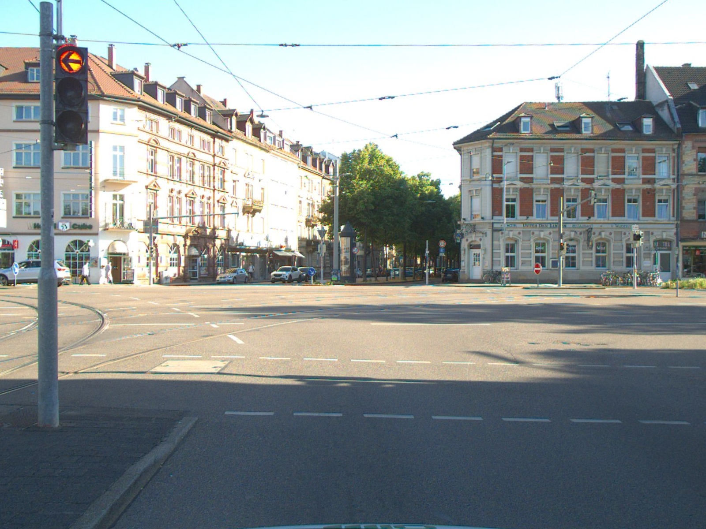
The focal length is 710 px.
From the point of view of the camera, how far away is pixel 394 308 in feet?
72.0

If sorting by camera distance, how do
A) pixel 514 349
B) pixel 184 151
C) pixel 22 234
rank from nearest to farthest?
pixel 514 349 → pixel 22 234 → pixel 184 151

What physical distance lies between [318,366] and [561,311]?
13107 millimetres

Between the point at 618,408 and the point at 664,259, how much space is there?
55910 mm

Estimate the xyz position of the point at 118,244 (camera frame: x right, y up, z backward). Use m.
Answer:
(-18.86, 1.52, -57.04)

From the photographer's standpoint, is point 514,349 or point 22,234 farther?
point 22,234

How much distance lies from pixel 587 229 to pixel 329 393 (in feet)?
177

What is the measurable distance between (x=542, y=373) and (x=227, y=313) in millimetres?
11160

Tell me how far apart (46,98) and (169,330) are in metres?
9.15

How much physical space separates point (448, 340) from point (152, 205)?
52131 mm

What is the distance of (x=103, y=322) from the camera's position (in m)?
16.9

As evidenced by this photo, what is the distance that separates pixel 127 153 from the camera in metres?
58.0

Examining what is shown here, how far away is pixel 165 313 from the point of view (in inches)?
746

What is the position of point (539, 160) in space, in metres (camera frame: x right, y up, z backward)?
(15.22, 8.07, -58.34)

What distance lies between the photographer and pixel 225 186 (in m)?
75.3

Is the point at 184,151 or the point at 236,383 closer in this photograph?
the point at 236,383

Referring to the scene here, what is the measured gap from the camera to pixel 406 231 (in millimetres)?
75078

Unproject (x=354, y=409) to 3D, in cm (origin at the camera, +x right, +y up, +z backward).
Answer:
(1, -143, -738)

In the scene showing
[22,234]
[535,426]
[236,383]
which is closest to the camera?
[535,426]

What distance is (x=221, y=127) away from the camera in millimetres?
76358

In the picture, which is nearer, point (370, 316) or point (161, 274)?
point (370, 316)

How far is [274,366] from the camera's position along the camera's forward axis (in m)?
9.91

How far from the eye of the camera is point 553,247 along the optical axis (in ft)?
191
